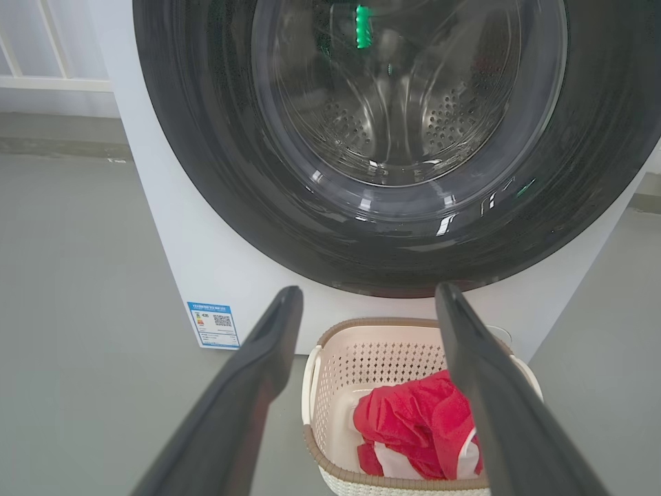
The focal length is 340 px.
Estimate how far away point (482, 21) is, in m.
0.327
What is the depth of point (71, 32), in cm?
89.3
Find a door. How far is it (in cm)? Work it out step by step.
Location: (616, 171)
Edge pixels: (171, 149), (653, 149)
Apparent size = 653 - 171 = 482 px
Physical size ≈ 47.7 cm
Distance = focal length * physical size / apparent size = 340 * 47.7 / 482 = 33.6 cm
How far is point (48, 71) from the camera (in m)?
0.947
